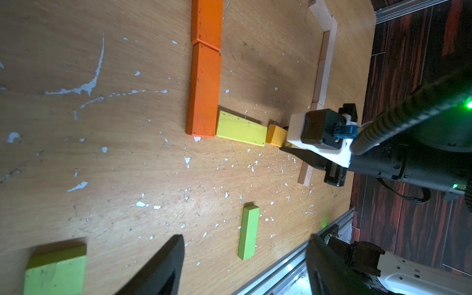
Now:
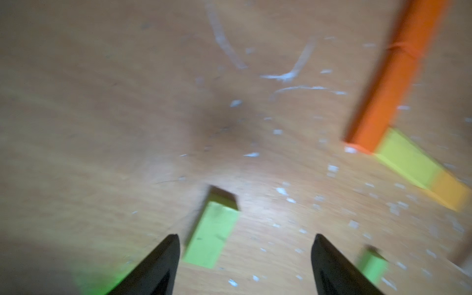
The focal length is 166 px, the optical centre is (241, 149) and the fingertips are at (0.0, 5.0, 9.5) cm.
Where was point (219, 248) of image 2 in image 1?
out of view
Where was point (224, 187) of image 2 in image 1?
[55, 238]
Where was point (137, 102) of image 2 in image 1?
out of view
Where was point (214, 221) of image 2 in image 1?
[49, 286]
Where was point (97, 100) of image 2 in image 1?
out of view
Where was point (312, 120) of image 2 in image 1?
[145, 125]
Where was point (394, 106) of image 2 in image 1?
[216, 93]
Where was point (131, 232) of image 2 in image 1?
out of view
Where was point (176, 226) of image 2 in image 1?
out of view
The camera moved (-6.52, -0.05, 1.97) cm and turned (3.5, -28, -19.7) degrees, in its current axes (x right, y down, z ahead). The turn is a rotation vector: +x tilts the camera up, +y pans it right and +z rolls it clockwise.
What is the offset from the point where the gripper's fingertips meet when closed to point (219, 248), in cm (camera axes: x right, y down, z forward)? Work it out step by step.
Match in image 1: out of view, so can't triangulate
Depth by eye ≈ 15.2 cm
Right of the camera ≈ -2.0 cm
Down from the camera ≈ 8.6 cm
From the fingertips = (right, down, depth) - fingertips = (-2.0, 8.6, 15.2) - (0.0, 5.0, 9.5) = (-2.0, 3.6, 5.7) cm
Would the fingertips close on that exact spot? no
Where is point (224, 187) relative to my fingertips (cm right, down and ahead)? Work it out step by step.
Match in image 1: (55, 238)
Lens distortion: small
Without the rotation = (55, 238) rotated by (-3.5, 28, 19.7) degrees = (164, 184)
Shift in x = 164 - 224 = -60 px
Pixels from centre = 164 - 241 = -77 px
Depth = (focal length * move right - pixels from centre * move ahead) / shift = (166 * (-6.52) - (-77) * 1.97) / (-60) = (-1082.32 - (-151.69)) / (-60) = -930.63 / (-60) = 15.5 cm
Right of the camera ≈ -1.6 cm
Down from the camera ≈ 3.3 cm
From the fingertips = (right, down, depth) - fingertips = (-1.6, 3.3, 15.5) - (0.0, 5.0, 9.5) = (-1.6, -1.7, 6.0) cm
Would the fingertips close on that exact spot? no
